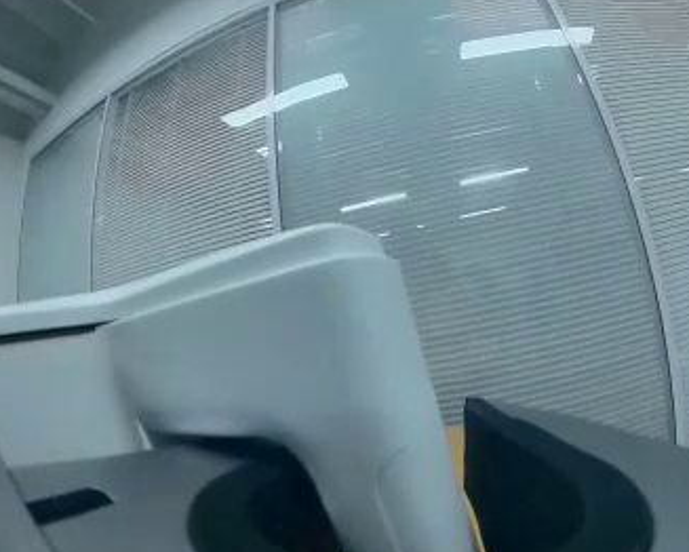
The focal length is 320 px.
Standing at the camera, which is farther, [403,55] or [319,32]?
[319,32]

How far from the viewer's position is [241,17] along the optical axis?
1.211 meters

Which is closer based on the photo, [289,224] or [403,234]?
[403,234]

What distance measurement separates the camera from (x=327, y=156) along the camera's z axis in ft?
3.330

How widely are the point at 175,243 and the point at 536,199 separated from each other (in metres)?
1.284

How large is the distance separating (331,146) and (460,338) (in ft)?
2.386

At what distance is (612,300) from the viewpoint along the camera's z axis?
2.266 feet

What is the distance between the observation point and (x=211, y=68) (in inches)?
49.64

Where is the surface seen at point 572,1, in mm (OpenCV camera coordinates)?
(793, -1032, 731)

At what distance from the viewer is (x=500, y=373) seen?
2.617ft

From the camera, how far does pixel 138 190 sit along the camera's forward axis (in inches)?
52.92

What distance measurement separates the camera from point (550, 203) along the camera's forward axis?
763 mm

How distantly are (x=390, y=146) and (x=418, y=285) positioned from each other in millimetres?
444

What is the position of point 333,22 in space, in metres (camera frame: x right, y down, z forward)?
(-0.088, -0.999, 1.062)

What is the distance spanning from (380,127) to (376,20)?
1.624 ft

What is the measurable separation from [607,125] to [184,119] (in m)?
1.636

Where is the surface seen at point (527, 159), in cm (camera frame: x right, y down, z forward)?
(52.9, -34.4, 79.1)

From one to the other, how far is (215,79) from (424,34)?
89.9cm

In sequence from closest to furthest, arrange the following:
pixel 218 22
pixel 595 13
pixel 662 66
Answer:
pixel 662 66 < pixel 595 13 < pixel 218 22

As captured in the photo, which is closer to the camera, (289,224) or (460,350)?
(460,350)

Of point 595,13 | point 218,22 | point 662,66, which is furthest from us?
point 218,22

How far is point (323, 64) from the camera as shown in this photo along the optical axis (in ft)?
3.463

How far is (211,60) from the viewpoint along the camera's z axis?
1.270m
